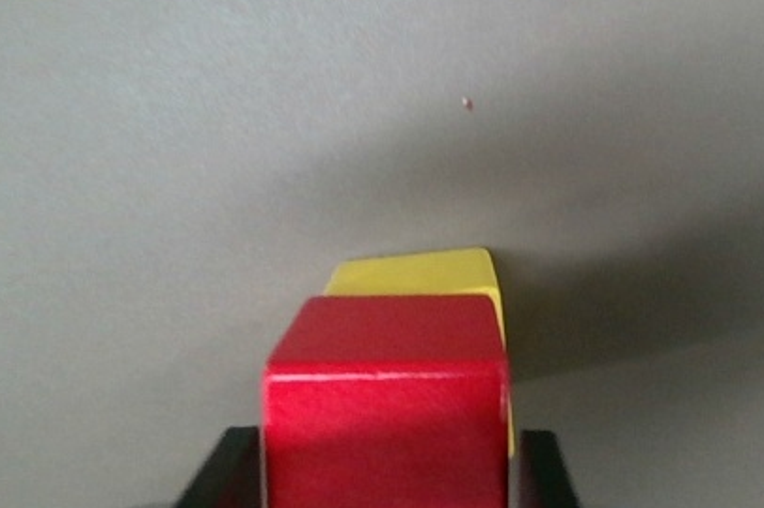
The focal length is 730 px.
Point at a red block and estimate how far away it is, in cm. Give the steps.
Position in the image: (384, 390)
Opposite edges: (266, 440), (505, 440)
Size in the image = 505 - 266 = 239 px
True size ~ 4.7 cm
Distance from the camera = focal length * true size / size in the image = 730 * 4.7 / 239 = 14.4 cm
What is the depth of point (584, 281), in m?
0.245
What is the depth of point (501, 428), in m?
0.143
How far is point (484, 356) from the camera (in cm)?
14.5
